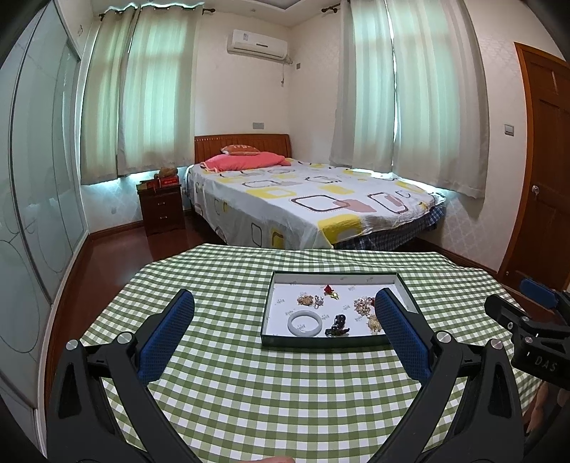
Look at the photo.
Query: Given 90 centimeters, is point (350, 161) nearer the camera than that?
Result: No
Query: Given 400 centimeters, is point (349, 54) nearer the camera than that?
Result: Yes
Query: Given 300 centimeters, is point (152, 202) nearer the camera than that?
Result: Yes
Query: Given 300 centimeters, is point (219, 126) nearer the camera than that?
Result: Yes
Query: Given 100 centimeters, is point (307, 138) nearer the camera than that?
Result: No
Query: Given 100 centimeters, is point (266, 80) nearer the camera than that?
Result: No
